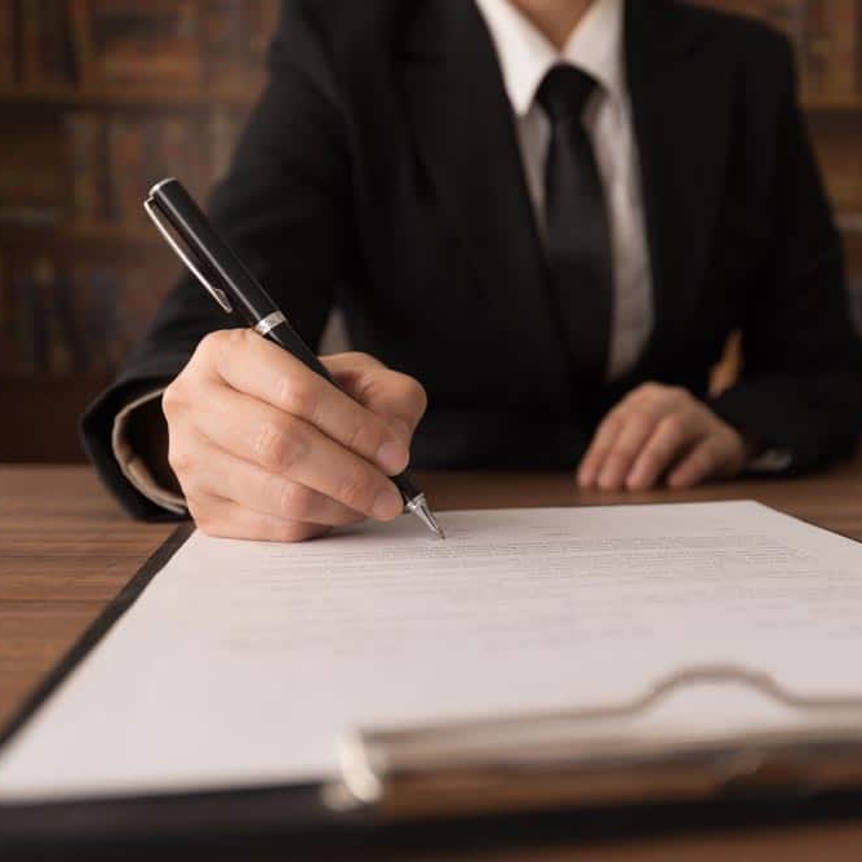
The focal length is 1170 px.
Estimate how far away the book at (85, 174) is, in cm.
234.8
